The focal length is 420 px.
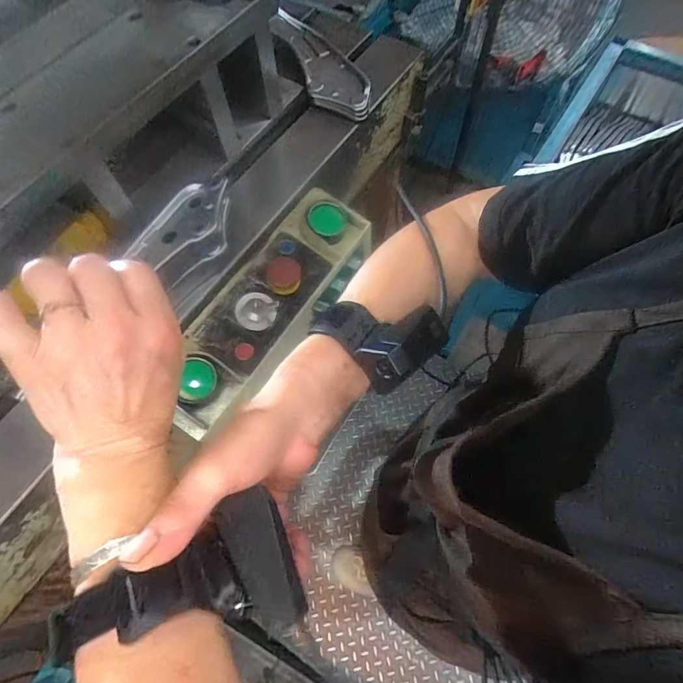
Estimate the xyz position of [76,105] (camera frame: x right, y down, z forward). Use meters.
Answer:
(-0.367, -0.326, 0.577)

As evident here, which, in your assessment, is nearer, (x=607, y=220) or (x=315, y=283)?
(x=607, y=220)

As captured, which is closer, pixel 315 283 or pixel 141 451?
pixel 141 451

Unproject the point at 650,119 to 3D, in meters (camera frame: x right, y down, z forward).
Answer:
(0.818, -0.589, 1.106)

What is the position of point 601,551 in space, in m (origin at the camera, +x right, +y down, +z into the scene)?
(0.121, 0.098, 0.194)

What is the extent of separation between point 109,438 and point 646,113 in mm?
1440

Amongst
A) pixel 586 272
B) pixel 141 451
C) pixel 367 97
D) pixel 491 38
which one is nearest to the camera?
pixel 141 451

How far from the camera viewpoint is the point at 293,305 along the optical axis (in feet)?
2.394

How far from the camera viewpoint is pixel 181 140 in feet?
2.475

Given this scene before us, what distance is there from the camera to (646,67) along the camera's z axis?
41.59 inches

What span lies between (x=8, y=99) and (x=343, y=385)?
2.135ft

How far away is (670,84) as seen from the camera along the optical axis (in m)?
1.075

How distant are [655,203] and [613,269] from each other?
0.040 m

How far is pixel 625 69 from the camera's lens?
1051 mm

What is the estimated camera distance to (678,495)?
0.598 ft

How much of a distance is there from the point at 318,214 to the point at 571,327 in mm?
580

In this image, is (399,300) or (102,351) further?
(399,300)

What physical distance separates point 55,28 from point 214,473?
2.384ft

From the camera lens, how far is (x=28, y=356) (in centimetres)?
20.4

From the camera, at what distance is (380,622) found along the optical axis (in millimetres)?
471

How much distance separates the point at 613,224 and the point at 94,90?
26.43 inches

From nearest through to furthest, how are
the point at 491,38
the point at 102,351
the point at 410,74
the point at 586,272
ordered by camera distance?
the point at 102,351
the point at 586,272
the point at 410,74
the point at 491,38

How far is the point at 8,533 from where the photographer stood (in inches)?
23.12
